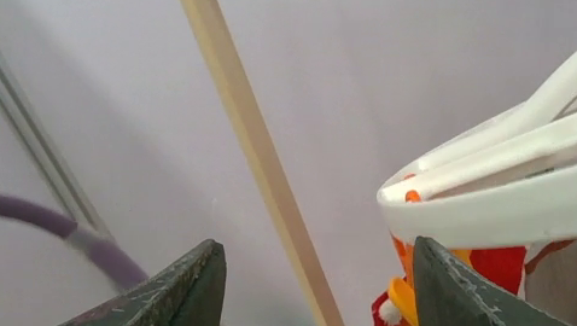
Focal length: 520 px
In terms of distance to the camera, between pixel (454, 261) and pixel (313, 236) the larger belongs to pixel (313, 236).
From where the picture was taken, pixel (483, 94) is about 540 mm away.
The range from the camera to pixel (114, 174) is 839 mm.
A string stretched from pixel (285, 284) to pixel (454, 261) would measure 697 mm.
The estimated depth of pixel (281, 275) from the camera is 790 mm.
